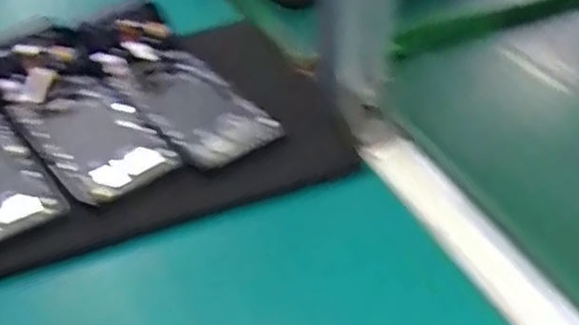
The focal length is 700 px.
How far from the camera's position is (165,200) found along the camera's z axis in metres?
0.498

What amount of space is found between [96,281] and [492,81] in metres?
0.955

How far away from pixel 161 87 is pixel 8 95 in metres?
0.131

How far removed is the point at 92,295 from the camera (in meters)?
0.481

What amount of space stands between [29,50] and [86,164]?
0.469 feet

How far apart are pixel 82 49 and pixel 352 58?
0.240 meters

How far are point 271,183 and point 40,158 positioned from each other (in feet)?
0.586

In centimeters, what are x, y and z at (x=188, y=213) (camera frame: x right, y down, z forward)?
(-7.3, 3.7, 49.8)

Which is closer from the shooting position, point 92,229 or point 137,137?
point 92,229

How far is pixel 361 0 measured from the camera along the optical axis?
51.2 cm

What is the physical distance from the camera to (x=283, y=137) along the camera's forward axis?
534mm

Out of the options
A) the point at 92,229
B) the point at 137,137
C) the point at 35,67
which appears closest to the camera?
the point at 92,229

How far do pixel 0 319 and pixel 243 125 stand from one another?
0.231m

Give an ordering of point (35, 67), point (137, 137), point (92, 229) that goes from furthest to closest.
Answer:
1. point (35, 67)
2. point (137, 137)
3. point (92, 229)

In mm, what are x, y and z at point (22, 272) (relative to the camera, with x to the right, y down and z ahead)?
(-181, 75, 456)

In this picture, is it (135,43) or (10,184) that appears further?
(135,43)

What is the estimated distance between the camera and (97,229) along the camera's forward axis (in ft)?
1.556

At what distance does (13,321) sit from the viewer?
0.467m

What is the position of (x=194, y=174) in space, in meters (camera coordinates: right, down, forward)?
(-0.071, 0.009, 0.515)

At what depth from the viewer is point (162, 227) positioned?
490 millimetres

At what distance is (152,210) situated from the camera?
1.616 feet

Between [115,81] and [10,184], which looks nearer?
[10,184]

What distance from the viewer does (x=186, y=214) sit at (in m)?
0.498
